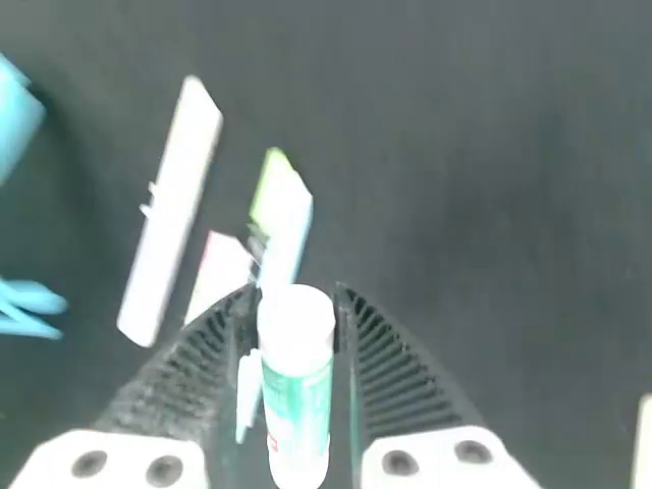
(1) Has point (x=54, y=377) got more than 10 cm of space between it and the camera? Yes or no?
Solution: Yes.
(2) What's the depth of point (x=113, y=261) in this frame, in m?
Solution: Along the camera's viewing axis, point (x=113, y=261) is 0.27 m out.
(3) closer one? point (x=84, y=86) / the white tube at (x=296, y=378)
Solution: Between the white tube at (x=296, y=378) and point (x=84, y=86), the nearer to the camera turns out to be the white tube at (x=296, y=378).
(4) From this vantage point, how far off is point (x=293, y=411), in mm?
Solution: Point (x=293, y=411) lies at roughly 132 mm from the camera.
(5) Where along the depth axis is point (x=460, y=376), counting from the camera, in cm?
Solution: From the lens, point (x=460, y=376) is about 28 cm away.
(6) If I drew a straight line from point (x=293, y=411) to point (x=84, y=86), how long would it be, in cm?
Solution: As the crow flies, point (x=293, y=411) to point (x=84, y=86) is 24 cm.
